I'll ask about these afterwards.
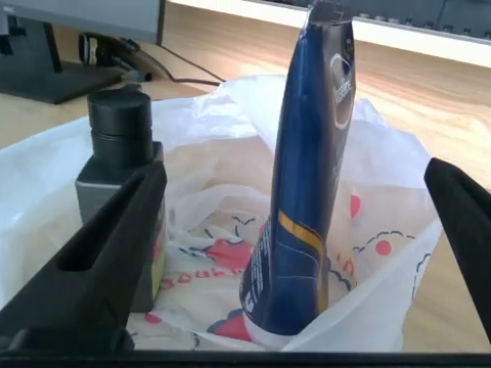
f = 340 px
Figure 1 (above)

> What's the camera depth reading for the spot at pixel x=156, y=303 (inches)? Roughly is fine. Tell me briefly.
Roughly 10 inches.
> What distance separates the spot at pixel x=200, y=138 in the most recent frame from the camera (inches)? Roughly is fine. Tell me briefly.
Around 12 inches.
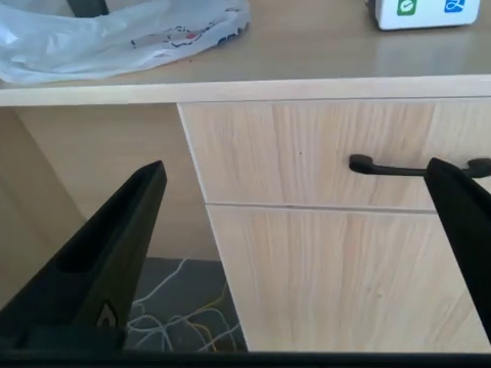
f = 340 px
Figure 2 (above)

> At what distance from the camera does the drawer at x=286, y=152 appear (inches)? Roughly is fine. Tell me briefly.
Estimated at 13 inches.
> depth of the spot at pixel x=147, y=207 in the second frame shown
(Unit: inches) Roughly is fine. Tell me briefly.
Looks like 4 inches.
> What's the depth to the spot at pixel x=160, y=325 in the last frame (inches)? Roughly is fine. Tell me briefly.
Somewhere near 47 inches.
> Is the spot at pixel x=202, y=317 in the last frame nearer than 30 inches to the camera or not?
No
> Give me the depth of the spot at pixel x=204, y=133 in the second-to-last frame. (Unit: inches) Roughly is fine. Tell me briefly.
Somewhere near 12 inches.
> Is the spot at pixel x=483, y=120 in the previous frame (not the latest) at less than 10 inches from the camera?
No
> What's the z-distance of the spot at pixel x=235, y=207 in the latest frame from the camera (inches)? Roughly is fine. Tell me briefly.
Its depth is about 16 inches.
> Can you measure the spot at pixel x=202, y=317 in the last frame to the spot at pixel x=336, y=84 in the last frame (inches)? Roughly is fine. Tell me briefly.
Roughly 43 inches.
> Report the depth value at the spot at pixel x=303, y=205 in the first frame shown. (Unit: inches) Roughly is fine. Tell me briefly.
5 inches or so.
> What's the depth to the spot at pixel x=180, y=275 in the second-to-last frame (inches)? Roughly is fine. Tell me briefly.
Depth: 10 inches.
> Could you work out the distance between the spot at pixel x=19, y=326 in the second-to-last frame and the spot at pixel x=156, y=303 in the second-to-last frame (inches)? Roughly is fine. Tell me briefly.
Roughly 7 inches in a straight line.
